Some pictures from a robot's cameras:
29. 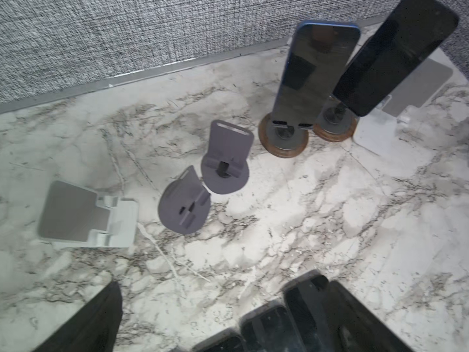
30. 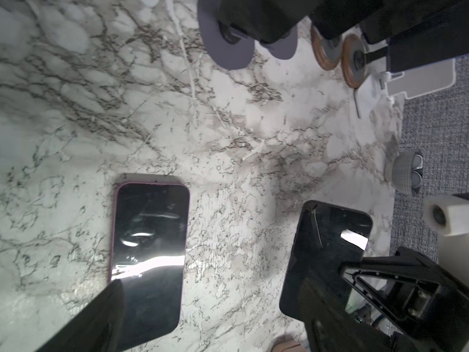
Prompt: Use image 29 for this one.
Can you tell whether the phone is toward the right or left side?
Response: right

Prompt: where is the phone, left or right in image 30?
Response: left

